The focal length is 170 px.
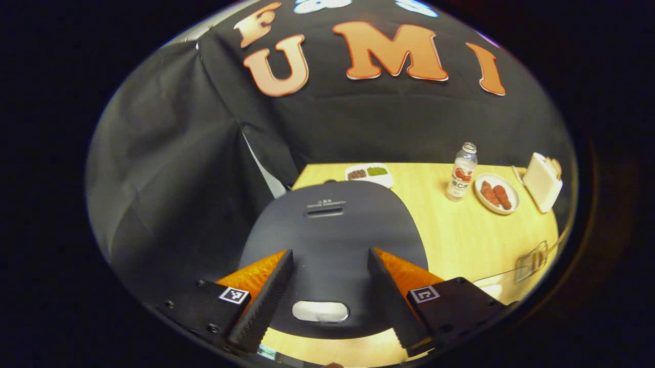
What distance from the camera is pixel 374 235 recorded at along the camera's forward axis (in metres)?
0.173

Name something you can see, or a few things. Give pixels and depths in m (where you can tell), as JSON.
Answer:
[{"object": "pale oval button", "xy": [320, 310]}, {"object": "rice cooker", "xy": [329, 230], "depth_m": 0.192}, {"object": "clear container", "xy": [488, 285]}, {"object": "holder", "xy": [531, 255]}]

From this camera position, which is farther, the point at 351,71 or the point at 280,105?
the point at 280,105

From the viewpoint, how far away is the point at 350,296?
118 millimetres

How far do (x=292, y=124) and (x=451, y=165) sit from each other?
735 mm

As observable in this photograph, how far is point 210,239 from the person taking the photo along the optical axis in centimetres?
59.5

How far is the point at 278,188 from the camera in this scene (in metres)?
1.159

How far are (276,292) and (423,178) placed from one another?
1.829 feet

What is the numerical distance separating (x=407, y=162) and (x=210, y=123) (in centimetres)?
94.7

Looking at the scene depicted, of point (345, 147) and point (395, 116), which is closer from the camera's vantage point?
point (395, 116)

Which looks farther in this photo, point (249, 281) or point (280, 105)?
point (280, 105)

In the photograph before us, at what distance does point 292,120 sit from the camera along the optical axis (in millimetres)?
688

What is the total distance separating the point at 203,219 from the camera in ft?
1.878

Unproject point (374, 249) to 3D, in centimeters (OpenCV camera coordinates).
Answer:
(4.5, 7.0, 14.3)

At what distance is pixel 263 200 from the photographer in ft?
3.432

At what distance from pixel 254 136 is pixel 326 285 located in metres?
0.918

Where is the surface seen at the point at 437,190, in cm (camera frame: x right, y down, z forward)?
(34.5, 2.0, 43.4)

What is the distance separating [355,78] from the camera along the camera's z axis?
1.508ft
